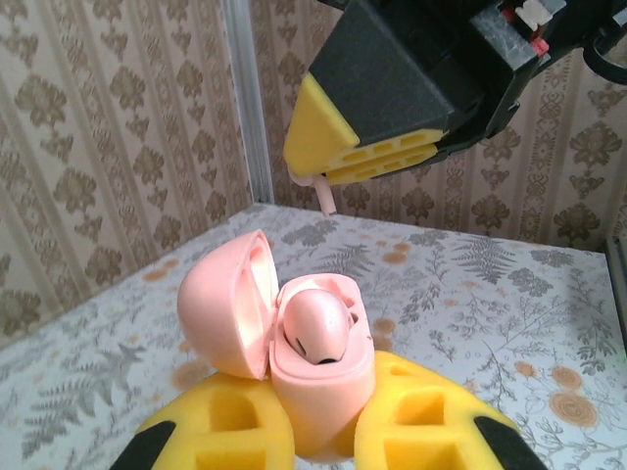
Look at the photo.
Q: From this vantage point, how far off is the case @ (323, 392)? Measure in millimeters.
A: Roughly 63 mm.
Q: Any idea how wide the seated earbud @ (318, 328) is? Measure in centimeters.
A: Close to 1.3 cm.
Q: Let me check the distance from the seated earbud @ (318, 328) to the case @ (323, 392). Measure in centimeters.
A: roughly 1.0 cm
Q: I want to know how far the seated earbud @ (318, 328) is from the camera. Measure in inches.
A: 2.6 in.
